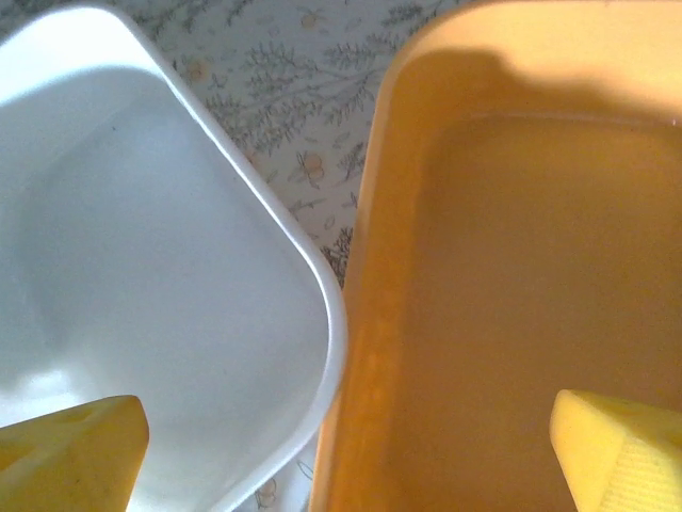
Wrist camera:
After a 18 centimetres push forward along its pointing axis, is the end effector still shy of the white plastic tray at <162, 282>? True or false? False
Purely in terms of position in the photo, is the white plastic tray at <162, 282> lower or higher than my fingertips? Higher
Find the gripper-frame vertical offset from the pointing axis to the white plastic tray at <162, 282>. 3.9 centimetres down
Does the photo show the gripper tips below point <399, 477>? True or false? False
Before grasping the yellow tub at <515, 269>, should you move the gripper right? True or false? True
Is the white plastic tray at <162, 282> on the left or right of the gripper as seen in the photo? Left
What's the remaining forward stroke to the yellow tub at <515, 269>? 10.5 centimetres
